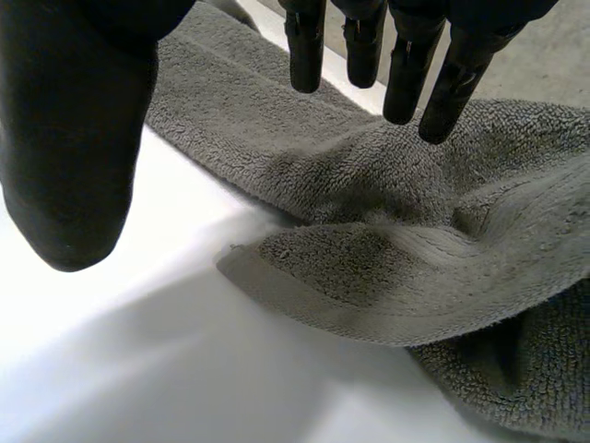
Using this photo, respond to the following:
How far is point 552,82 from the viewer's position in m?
0.54

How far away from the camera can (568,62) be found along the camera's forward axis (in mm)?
521

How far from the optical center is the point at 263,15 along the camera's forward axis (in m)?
0.72

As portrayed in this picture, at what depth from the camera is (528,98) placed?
1.832ft

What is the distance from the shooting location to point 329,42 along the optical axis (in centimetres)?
73.5
